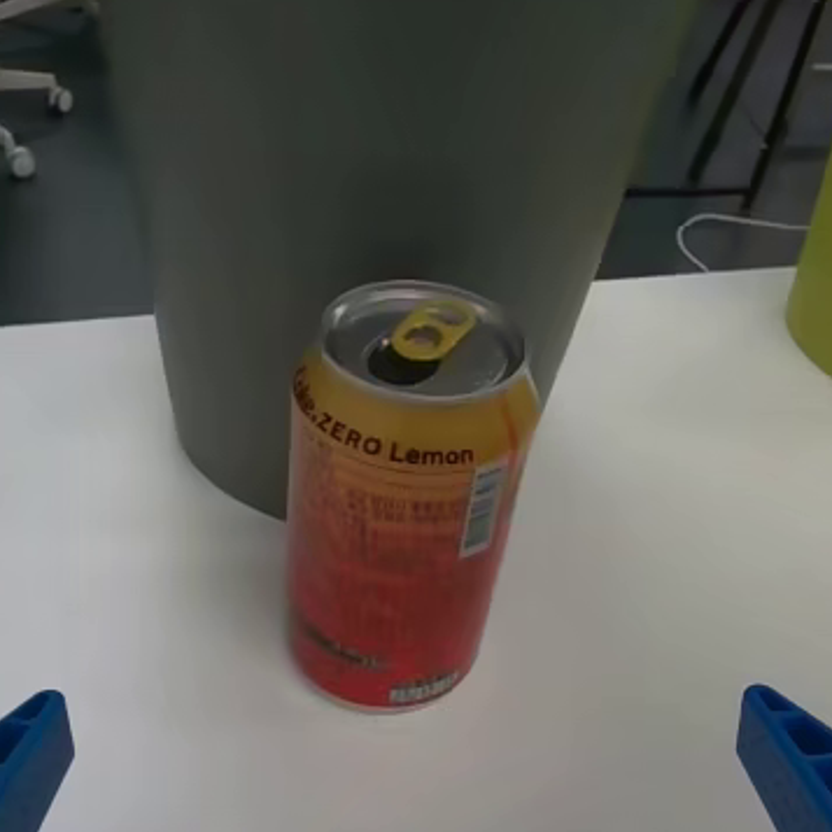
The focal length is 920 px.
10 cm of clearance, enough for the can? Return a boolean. True
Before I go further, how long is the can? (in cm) 12.9
